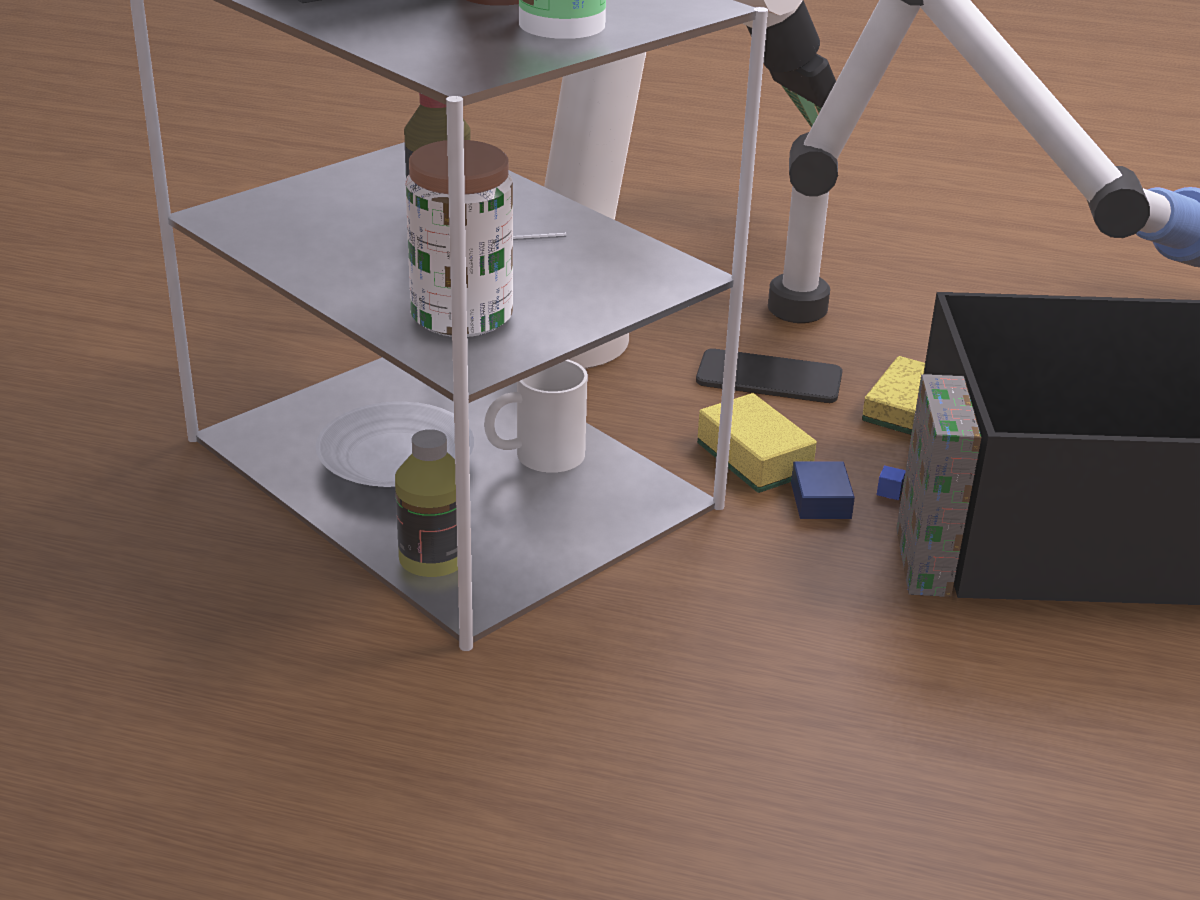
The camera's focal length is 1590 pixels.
the plate at (380, 439) depth from viewpoint	1.6 metres
line length the box at (937, 484) to the plate at (380, 439)	0.6 metres
further back: the surface at (499, 269) or the block at (822, 490)	The block at (822, 490)
